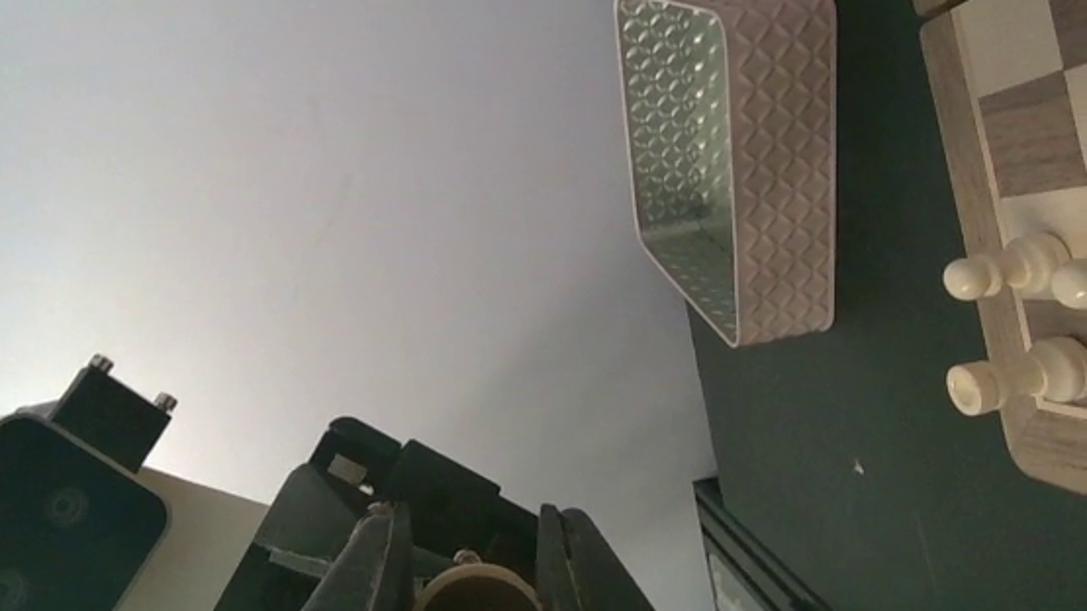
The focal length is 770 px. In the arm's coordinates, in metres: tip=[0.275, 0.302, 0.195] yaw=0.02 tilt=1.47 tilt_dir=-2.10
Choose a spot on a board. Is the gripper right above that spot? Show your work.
Board: at (1005, 55)
Where the gripper would land: right of the image
Error right in the image ≈ -0.076 m
Error up in the image ≈ -0.102 m
Image right, in the arm's axes = (cos(yaw), sin(yaw)) = (cos(0.02), sin(0.02)) = (1.000, 0.020)
Image up, in the arm's axes = (-sin(yaw), cos(yaw)) = (-0.020, 1.000)
Move = error right × image right + error up × image up = -0.076 × (1.000, 0.020) + (-0.102) × (-0.020, 1.000) = (-0.074, -0.104) m
New position = tip + move = (0.275, 0.302) + (-0.074, -0.104) = (0.201, 0.198) m
Distance to move = √((-0.074)² + (-0.104)²) = 0.128 m
Lined up (within 0.02 m)? 0.128 ≥ 0.02, so no
